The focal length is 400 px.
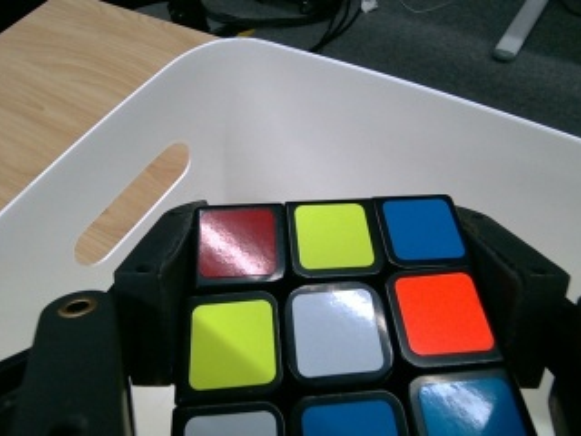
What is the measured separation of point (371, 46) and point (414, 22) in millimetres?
209

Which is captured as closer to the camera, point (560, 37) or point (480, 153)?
point (480, 153)

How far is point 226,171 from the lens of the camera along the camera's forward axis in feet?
0.86

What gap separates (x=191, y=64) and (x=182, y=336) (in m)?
0.16

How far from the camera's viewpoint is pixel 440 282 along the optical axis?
0.268 feet

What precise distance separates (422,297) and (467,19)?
168.2 centimetres

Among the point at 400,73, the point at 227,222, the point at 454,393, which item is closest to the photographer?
the point at 454,393

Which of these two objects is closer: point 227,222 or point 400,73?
point 227,222

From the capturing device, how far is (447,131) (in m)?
0.17

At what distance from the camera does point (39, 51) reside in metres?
0.48

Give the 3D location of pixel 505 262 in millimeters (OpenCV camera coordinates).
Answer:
(41, 9, 75)

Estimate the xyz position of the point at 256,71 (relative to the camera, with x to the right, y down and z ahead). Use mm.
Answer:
(-18, -77, 209)

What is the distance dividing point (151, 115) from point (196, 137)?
36 millimetres

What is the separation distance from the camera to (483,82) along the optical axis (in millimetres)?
1272

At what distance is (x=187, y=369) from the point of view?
0.236 ft

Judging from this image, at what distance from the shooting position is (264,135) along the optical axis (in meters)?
0.24

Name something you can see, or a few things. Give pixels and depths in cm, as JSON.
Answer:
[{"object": "puzzle cube", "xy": [333, 307], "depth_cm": 7.9}]

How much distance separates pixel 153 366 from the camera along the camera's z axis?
75mm
